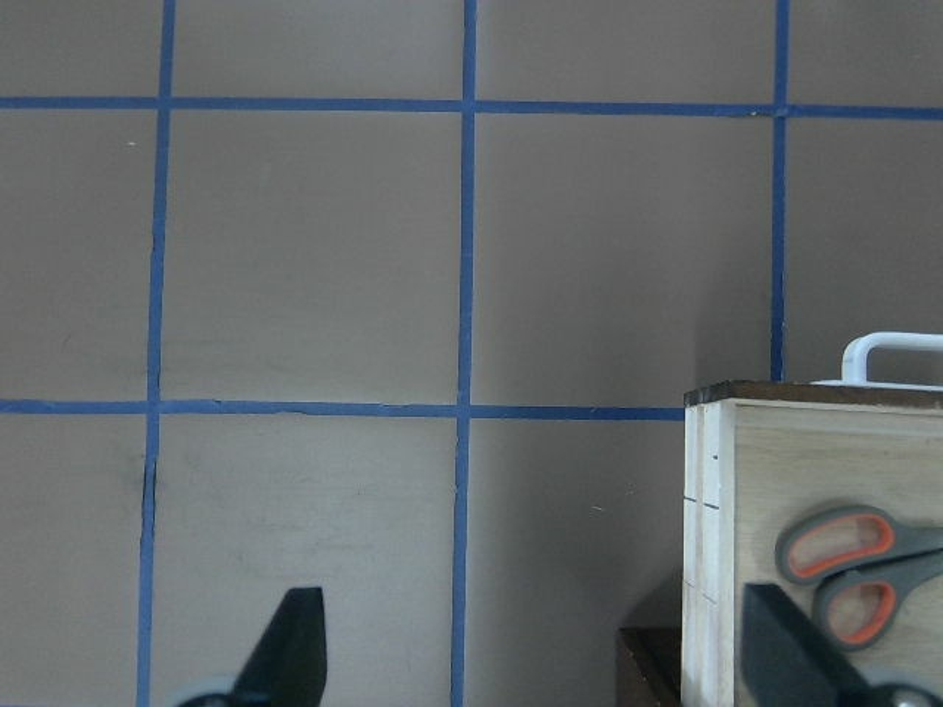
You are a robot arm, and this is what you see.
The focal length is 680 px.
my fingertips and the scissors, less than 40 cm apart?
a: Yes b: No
a
